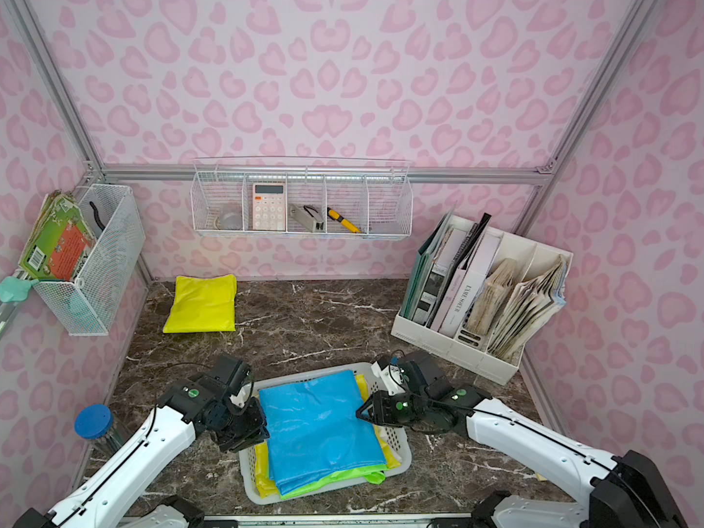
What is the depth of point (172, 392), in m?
0.547
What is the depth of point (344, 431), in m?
0.772
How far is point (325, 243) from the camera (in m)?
1.172
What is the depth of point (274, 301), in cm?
117.2
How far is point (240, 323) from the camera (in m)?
1.116
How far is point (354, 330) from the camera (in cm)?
110.1
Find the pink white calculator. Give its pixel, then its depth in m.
(268, 197), 0.966 m
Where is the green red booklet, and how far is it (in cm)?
(62, 237), 74.8 cm
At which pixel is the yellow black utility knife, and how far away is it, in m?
(333, 213), 1.014 m
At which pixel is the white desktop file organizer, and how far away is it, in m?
(475, 292), 0.907 m
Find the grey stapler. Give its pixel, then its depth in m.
(312, 220), 0.908 m
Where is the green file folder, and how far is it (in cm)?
(424, 258), 85.7 cm
